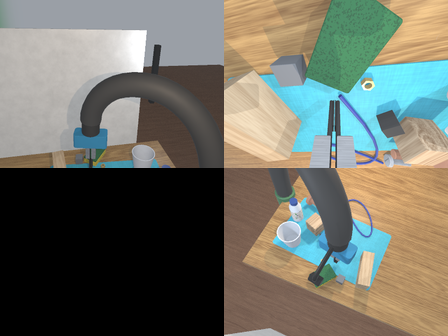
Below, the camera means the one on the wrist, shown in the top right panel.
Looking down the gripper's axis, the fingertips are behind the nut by 0.7 inches.
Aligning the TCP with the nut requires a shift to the right.
